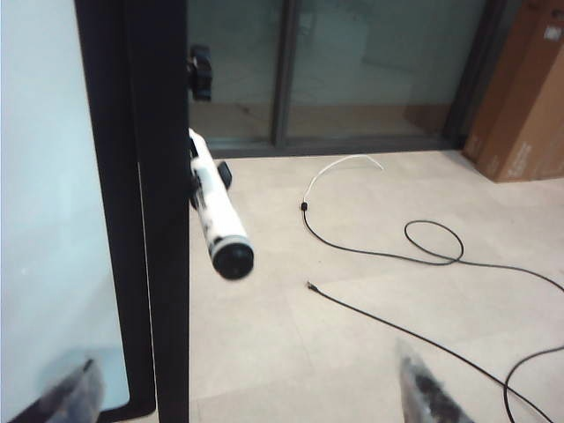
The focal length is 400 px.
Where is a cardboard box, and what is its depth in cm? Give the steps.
Location: (524, 98)
Endpoints: (513, 22), (513, 181)
Span in the image = 181 − 22 = 159 px
True span ≈ 80.6 cm
Distance from the camera = focal length × true span / span in the image = 400 × 80.6 / 159 = 202.8 cm
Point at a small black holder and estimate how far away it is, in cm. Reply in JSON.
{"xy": [225, 173], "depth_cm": 20.6}
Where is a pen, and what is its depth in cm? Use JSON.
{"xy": [213, 207], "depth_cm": 16.4}
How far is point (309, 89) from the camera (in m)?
1.91
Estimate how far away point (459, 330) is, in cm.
124.4
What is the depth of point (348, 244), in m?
1.54
